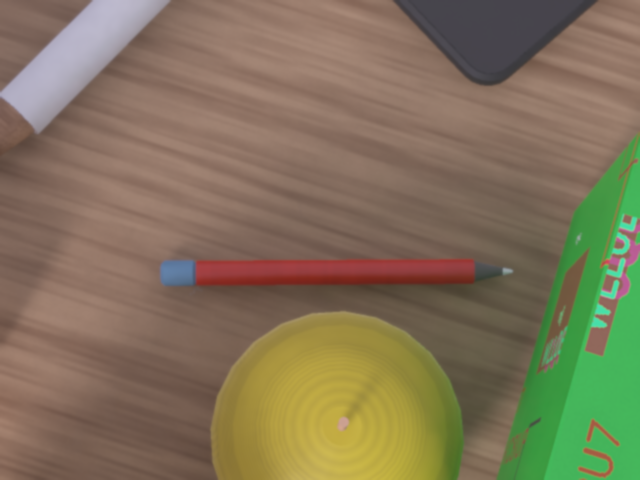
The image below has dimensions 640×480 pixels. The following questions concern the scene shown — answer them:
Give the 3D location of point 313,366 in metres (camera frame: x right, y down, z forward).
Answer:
(-0.002, 0.033, 0.405)

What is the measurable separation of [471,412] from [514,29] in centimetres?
12.1

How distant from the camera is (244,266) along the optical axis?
18.31 inches

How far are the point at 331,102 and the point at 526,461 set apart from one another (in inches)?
5.44

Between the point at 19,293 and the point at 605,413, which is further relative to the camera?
the point at 19,293

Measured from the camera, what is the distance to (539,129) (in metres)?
0.485

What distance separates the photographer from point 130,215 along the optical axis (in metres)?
0.475

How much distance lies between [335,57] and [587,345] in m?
0.154

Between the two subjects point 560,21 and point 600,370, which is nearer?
point 600,370

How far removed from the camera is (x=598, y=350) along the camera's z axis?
0.374m

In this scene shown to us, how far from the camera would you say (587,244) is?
0.424 metres

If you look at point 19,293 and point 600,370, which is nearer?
point 600,370

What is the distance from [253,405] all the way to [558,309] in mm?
96

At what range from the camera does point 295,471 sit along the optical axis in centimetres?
39.8

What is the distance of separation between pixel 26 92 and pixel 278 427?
138mm

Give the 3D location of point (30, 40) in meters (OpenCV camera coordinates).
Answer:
(-0.092, -0.063, 0.486)

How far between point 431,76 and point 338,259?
6.7 cm

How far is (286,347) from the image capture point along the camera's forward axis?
412 mm

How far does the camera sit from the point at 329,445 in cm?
39.7

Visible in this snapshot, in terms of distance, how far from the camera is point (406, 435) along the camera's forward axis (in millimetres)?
401

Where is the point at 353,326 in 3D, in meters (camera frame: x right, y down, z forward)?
(0.009, 0.023, 0.416)
